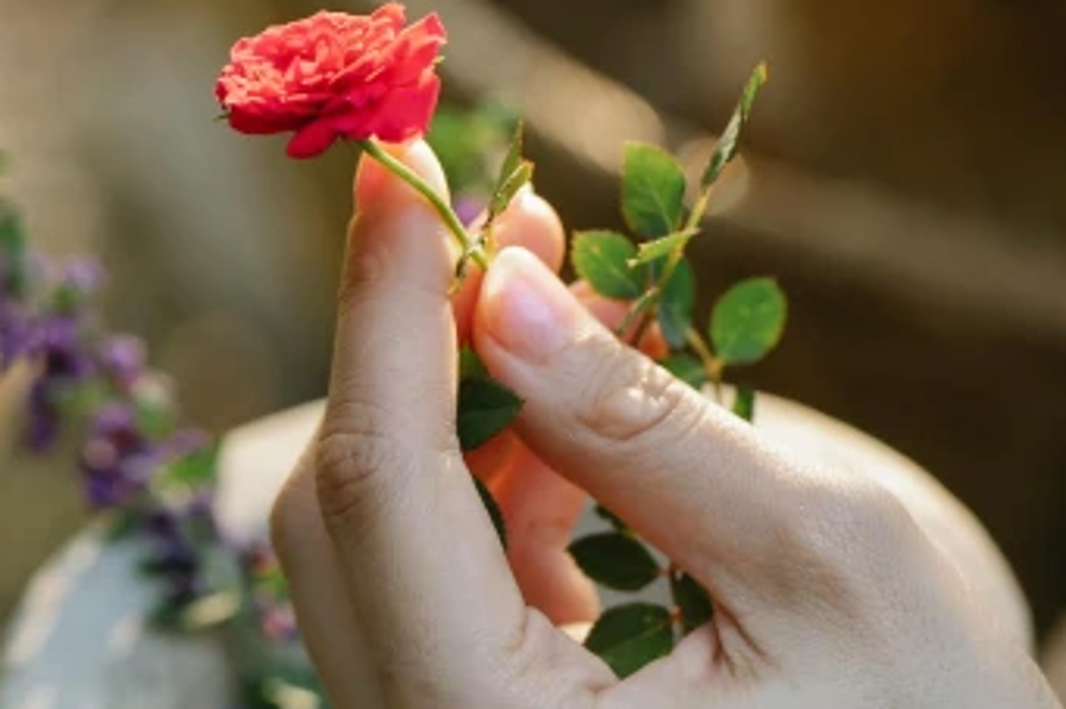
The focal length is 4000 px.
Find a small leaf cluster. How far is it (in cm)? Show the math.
Location: (692, 360)
Opposite edges: (629, 673), (761, 67)
Size in pixels = sqrt((761 - 629)^2 + (673 - 67)^2) = 620 px
Physical size ≈ 8.3 cm
Depth = focal length * physical size / size in pixels = 4000 * 8.3 / 620 = 53.5 cm
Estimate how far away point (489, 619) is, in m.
0.50
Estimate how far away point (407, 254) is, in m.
0.50
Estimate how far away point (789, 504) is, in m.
0.50
